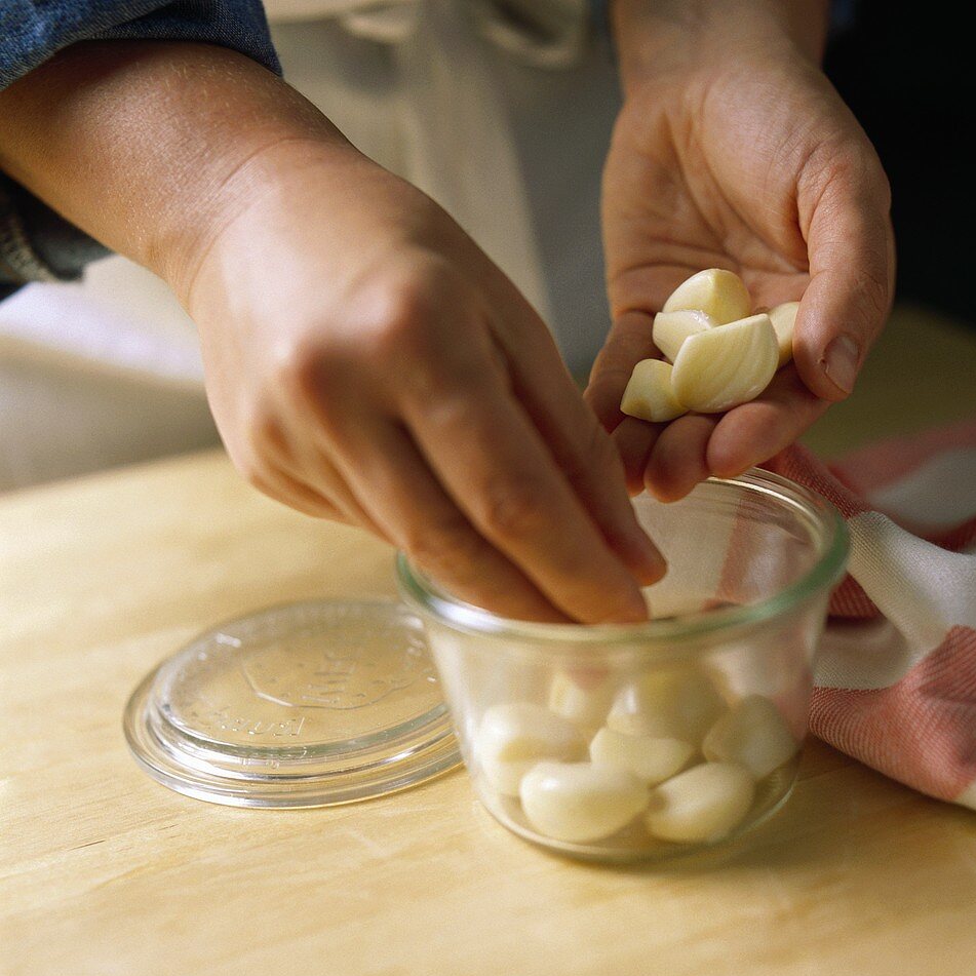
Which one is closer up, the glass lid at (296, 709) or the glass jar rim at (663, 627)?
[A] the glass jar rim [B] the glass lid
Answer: [A]
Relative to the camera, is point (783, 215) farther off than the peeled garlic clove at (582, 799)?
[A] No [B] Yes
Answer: [B]
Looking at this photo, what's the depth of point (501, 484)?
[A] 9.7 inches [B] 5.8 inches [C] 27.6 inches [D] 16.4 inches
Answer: [D]
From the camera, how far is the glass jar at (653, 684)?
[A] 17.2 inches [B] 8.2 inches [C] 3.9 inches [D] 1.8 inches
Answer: [A]
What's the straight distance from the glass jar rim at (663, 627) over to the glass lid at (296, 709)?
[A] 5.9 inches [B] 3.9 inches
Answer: [A]
